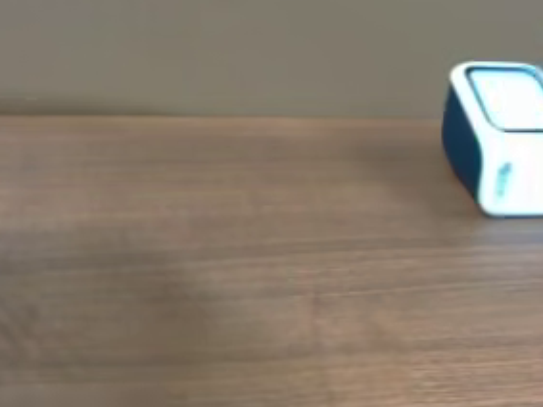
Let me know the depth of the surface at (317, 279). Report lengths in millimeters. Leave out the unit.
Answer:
409
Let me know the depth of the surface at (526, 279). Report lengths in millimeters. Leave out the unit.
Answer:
419
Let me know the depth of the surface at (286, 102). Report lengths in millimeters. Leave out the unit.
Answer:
627
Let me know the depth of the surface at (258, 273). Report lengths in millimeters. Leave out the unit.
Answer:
410
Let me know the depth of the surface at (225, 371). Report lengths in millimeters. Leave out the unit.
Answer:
337
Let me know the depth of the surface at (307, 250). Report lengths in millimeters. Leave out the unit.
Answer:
436
